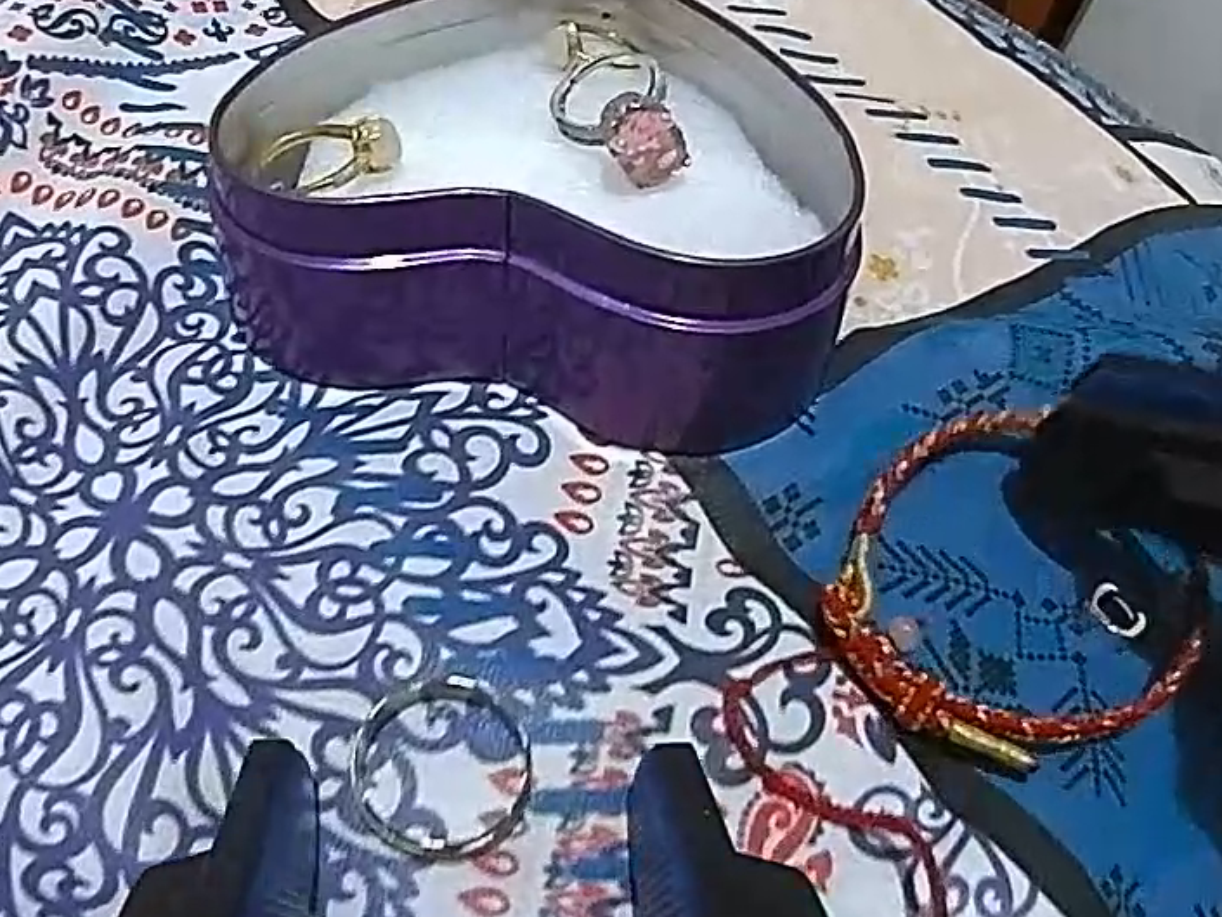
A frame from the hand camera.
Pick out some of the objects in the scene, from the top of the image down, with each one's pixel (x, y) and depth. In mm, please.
pink gemstone ring: [638, 130]; 169 mm
gold ring: [371, 143]; 170 mm

